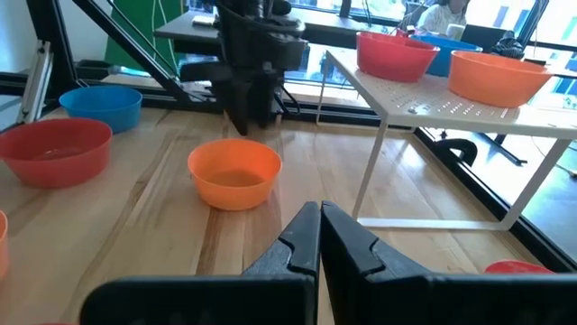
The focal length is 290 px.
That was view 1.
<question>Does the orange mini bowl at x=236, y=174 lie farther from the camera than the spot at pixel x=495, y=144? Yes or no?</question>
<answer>no</answer>
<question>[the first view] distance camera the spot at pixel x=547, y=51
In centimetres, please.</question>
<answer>The spot at pixel x=547, y=51 appears at a camera distance of 314.6 centimetres.</answer>
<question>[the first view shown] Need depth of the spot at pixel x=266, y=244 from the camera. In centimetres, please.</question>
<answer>As far as I can tell, the spot at pixel x=266, y=244 is 32.4 centimetres from the camera.</answer>
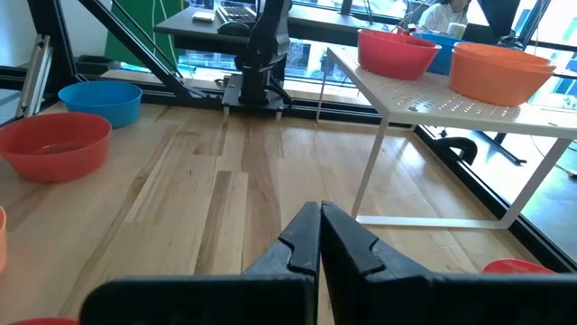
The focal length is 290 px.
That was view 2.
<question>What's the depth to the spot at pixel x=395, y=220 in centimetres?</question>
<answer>The depth of the spot at pixel x=395, y=220 is 38.2 centimetres.</answer>
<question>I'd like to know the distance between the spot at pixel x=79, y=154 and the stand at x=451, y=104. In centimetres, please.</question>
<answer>The distance of the spot at pixel x=79, y=154 from the stand at x=451, y=104 is about 44.1 centimetres.</answer>
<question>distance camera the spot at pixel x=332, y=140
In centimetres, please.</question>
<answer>Along the camera's viewing axis, the spot at pixel x=332, y=140 is 55.7 centimetres out.</answer>
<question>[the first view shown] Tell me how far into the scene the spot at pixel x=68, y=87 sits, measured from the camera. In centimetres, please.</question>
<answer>The camera sees the spot at pixel x=68, y=87 at a depth of 55.6 centimetres.</answer>
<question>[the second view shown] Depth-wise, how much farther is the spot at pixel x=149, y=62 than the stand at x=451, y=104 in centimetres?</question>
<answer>The front-to-back separation from the stand at x=451, y=104 back to the spot at pixel x=149, y=62 is 21.6 centimetres.</answer>
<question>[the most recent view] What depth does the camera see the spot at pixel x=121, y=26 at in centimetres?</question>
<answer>The estimated depth of the spot at pixel x=121, y=26 from the camera is 52.1 centimetres.</answer>
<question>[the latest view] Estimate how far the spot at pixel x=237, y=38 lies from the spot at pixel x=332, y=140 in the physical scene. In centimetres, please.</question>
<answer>distance from the spot at pixel x=332, y=140 to the spot at pixel x=237, y=38 is roughly 57.4 centimetres</answer>
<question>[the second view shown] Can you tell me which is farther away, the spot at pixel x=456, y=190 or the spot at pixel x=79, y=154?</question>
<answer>Looking at the spot at pixel x=456, y=190 and the spot at pixel x=79, y=154, the one further back is the spot at pixel x=456, y=190.</answer>
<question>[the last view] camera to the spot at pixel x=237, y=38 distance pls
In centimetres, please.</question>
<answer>The spot at pixel x=237, y=38 appears at a camera distance of 93.1 centimetres.</answer>
